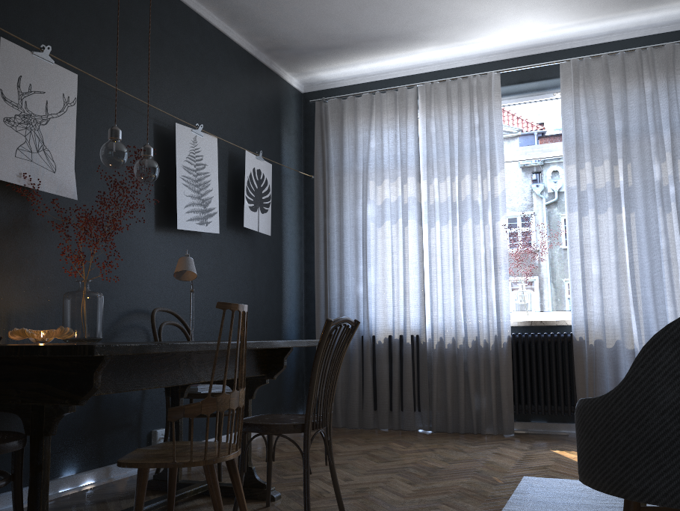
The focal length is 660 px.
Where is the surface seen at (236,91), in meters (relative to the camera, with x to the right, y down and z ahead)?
(-0.78, -1.23, 4.97)

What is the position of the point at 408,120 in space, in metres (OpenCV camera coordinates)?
(0.57, -1.12, 5.48)

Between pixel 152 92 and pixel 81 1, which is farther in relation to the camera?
pixel 152 92

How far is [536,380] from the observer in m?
4.86

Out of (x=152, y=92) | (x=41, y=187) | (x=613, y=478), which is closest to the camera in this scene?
(x=613, y=478)

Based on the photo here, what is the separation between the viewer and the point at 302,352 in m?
5.74

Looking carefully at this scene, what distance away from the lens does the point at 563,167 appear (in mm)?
5304

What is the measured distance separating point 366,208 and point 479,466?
7.98 ft

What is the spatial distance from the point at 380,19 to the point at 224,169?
1558 mm

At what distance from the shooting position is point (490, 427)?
492cm

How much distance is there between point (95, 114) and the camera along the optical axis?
3.57 meters

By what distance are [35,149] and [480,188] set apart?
3248 millimetres

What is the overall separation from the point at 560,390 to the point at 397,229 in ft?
5.73

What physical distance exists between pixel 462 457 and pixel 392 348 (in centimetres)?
143

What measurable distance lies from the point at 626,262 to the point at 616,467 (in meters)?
3.43

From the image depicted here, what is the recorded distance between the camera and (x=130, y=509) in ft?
8.75

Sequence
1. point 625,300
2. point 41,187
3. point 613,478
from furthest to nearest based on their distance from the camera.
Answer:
point 625,300
point 41,187
point 613,478

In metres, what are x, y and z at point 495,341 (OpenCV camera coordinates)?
(1.18, 0.65, 4.99)

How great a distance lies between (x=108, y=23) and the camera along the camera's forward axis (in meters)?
3.71

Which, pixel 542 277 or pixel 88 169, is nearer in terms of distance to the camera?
pixel 88 169

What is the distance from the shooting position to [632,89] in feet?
15.8

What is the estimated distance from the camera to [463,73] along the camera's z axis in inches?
216
